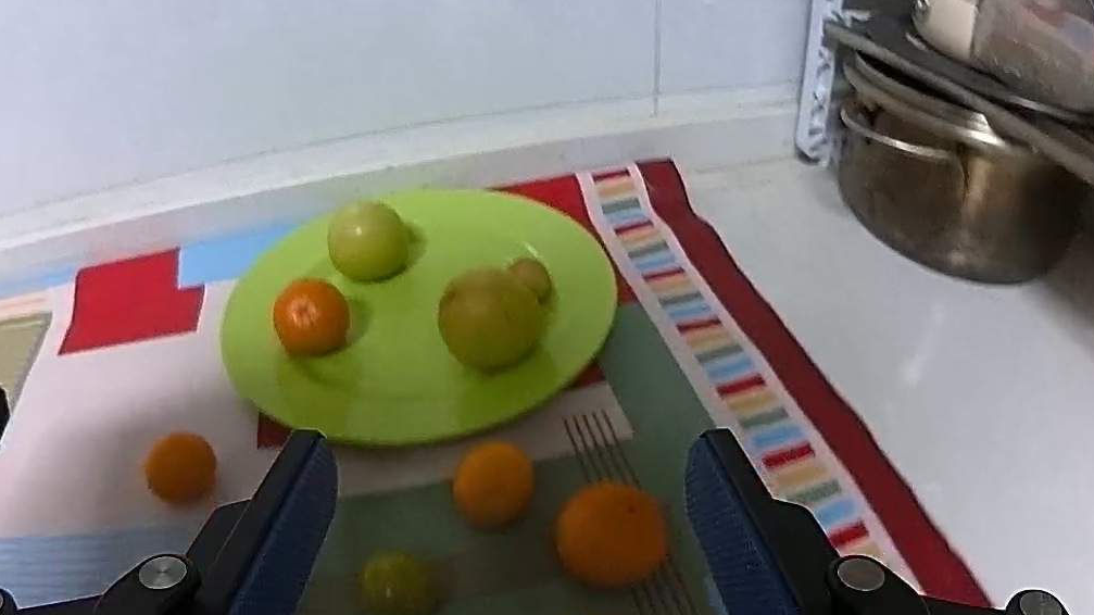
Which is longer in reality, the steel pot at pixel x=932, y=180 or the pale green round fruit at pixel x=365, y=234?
The steel pot.
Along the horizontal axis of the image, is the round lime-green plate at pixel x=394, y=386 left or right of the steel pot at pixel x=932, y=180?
Left.
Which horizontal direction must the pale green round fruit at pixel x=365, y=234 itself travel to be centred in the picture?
Right.
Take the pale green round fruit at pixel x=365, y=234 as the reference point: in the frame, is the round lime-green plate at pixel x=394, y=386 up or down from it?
Down.
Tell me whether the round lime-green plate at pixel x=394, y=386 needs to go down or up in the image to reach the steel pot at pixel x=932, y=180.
Up.
